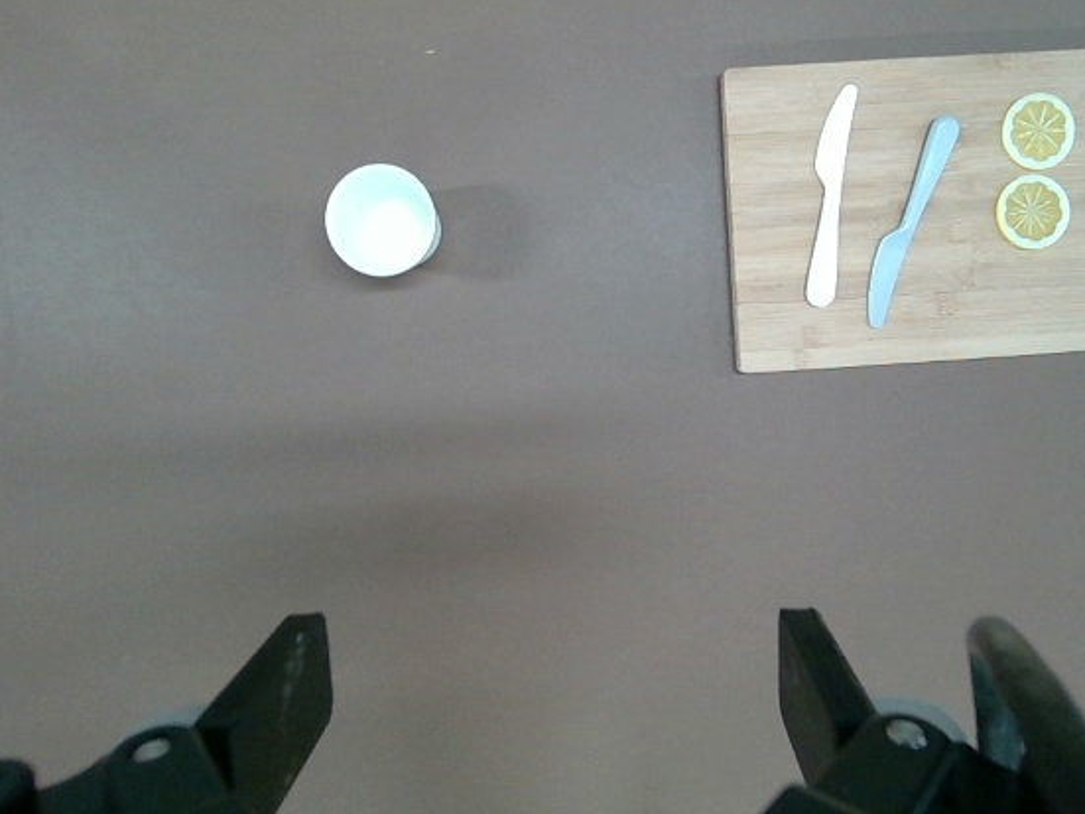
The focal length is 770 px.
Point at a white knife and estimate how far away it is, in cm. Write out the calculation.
Pixel: (831, 144)
Edges: (817, 306), (840, 89)
Span in pixels = sqrt((840 - 817)**2 + (306 - 89)**2) = 218 px
Real span ~ 16.9 cm
Distance from the camera = focal length * real span / span in pixels = 770 * 16.9 / 218 = 59.7 cm
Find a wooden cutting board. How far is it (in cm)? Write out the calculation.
Pixel: (977, 296)
Edges: (927, 57), (945, 360)
Span in pixels = sqrt((945 - 927)**2 + (360 - 57)**2) = 304 px
Real span ~ 23.7 cm
Distance from the camera = focal length * real span / span in pixels = 770 * 23.7 / 304 = 60.0 cm
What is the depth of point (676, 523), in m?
0.62
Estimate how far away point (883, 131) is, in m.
0.59
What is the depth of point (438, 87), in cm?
59.8
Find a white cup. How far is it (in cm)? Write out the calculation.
Pixel: (382, 217)
Edges: (355, 169), (406, 271)
Span in pixels = sqrt((406 - 355)**2 + (271 - 169)**2) = 114 px
Real span ~ 8.0 cm
Distance from the camera = focal length * real span / span in pixels = 770 * 8.0 / 114 = 54.0 cm
